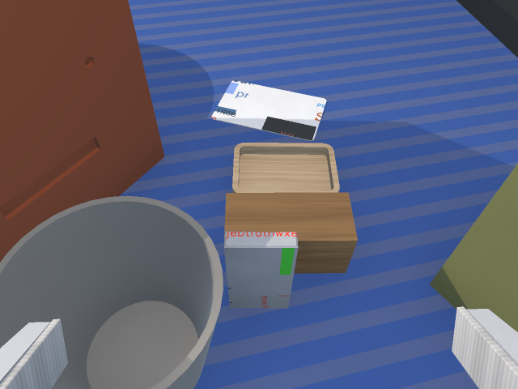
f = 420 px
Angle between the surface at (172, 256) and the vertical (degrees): 10 degrees
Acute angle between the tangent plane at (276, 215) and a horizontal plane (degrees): 0 degrees
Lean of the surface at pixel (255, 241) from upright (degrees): 88 degrees
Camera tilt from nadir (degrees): 39 degrees
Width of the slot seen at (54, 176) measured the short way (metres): 0.01 m
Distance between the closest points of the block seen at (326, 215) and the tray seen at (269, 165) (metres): 0.02 m
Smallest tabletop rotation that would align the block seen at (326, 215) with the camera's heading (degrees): 88 degrees
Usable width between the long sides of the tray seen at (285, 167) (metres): 0.04 m
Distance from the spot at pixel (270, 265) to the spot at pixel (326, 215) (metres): 0.05 m
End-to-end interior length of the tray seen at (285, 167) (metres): 0.06 m
